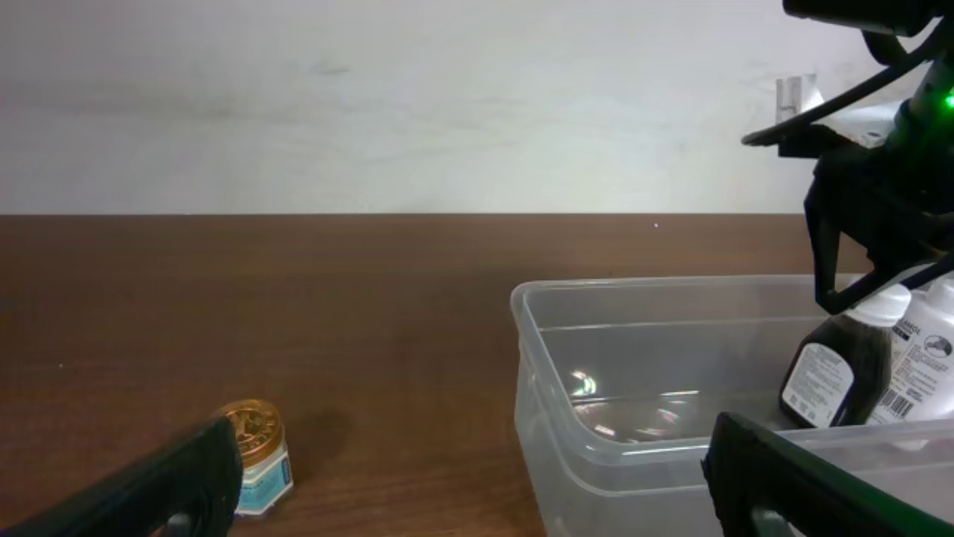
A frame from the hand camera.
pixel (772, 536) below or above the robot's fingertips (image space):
below
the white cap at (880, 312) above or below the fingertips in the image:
above
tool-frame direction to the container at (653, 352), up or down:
down
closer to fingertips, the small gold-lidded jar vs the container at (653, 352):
the small gold-lidded jar
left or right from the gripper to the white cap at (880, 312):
right
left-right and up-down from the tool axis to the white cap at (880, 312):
right 24.0 centimeters, down 7.7 centimeters
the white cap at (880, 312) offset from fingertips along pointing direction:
17.5 centimeters
